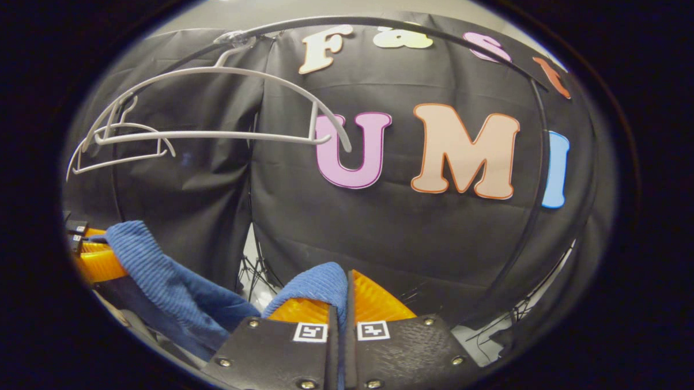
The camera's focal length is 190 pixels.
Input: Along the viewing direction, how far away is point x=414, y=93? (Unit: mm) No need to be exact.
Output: ~473 mm.
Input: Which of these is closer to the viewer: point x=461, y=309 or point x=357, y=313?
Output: Point x=357, y=313.
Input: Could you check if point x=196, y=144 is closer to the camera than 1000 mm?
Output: Yes.
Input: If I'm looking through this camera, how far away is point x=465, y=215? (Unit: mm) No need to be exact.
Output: ~500 mm.
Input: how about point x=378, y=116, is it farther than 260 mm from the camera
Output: Yes.
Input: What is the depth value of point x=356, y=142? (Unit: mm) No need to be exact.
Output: ~597 mm.
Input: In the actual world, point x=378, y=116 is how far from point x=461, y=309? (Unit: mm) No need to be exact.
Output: ~936 mm.
